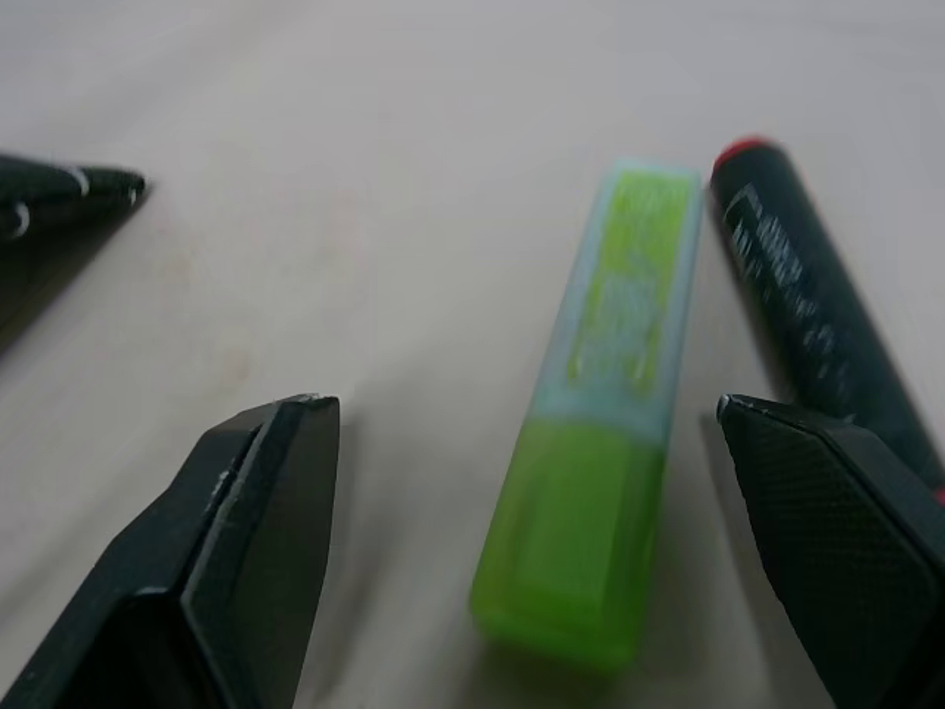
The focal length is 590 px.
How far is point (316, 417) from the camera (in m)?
0.082
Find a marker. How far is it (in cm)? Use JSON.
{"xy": [803, 297], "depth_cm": 10.8}
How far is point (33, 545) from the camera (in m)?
0.097
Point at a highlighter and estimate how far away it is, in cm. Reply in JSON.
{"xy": [598, 445], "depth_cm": 8.7}
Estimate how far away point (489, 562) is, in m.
0.080
